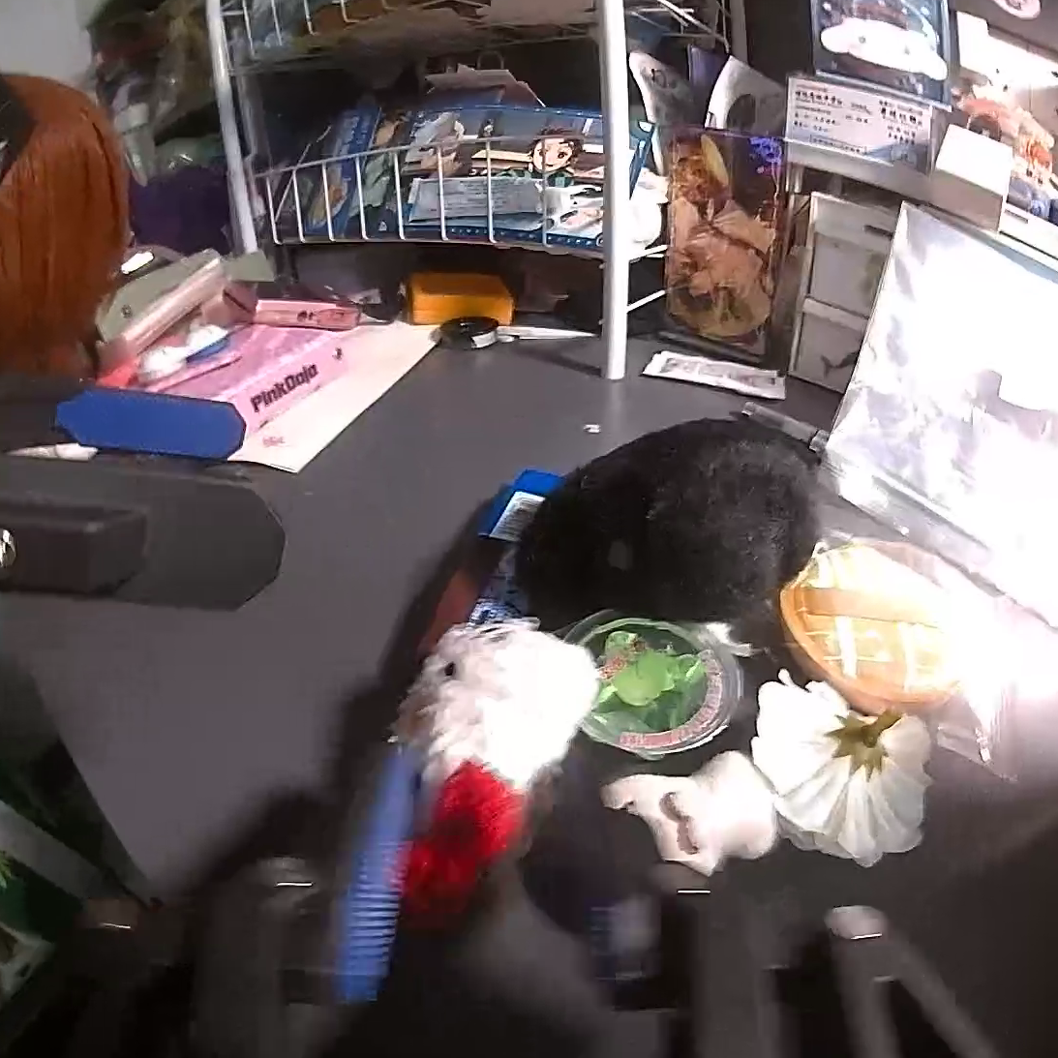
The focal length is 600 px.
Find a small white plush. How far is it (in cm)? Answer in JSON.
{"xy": [499, 697], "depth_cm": 11.6}
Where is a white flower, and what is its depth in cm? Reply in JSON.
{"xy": [849, 775], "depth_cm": 11.5}
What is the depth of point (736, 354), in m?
0.338
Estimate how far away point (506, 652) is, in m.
0.120
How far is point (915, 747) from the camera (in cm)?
11.9
